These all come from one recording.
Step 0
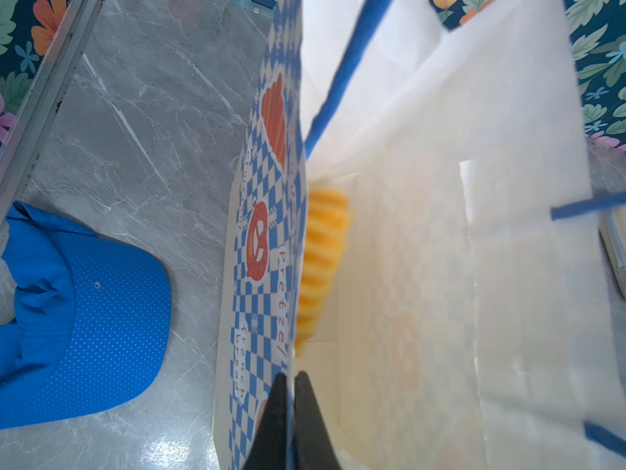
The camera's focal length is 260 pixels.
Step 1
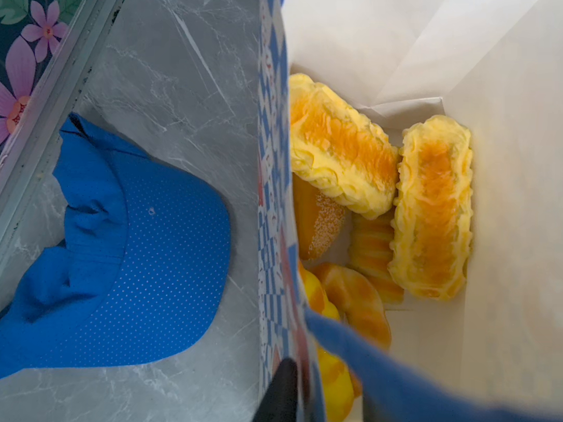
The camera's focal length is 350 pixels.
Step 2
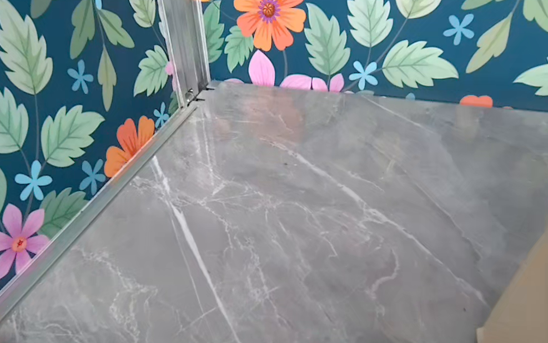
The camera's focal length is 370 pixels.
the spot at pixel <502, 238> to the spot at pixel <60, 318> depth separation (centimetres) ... 4.0
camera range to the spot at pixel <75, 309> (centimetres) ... 22.4
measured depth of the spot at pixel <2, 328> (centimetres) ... 21.8
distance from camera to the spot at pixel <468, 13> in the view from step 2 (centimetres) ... 40.0
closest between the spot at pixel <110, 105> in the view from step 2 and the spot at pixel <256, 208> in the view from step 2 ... spot at pixel <256, 208> in the view from step 2
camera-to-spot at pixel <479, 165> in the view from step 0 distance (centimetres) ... 13.5
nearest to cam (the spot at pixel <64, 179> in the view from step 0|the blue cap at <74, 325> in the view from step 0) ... blue cap at <74, 325> in the view from step 0
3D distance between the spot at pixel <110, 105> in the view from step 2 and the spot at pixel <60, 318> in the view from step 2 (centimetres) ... 23.0
